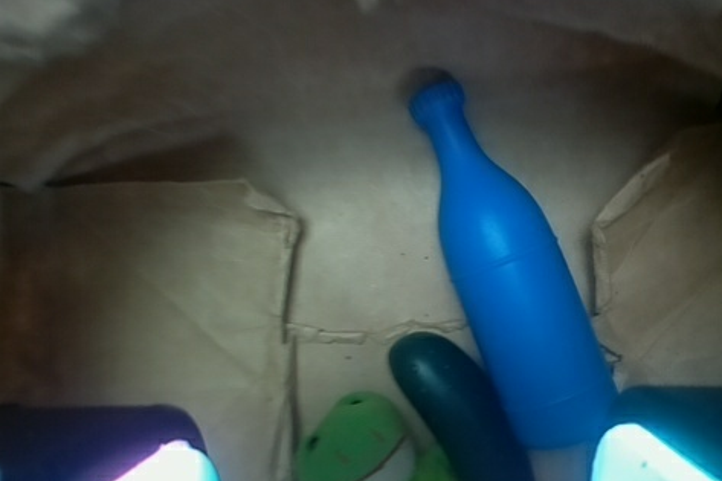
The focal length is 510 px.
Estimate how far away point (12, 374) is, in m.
0.168
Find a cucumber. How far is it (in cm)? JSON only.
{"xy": [452, 393], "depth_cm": 14.6}
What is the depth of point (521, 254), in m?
0.138
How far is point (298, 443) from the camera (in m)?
0.170
